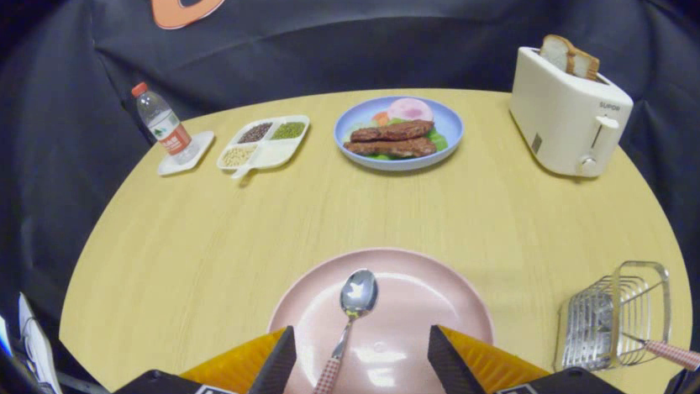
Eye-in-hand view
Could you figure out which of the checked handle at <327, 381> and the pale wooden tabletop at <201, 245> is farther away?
The pale wooden tabletop is the more distant one.

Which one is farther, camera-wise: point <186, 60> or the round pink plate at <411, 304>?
Point <186, 60>.

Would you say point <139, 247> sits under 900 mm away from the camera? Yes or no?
Yes

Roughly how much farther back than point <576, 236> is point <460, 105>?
227 mm more distance.

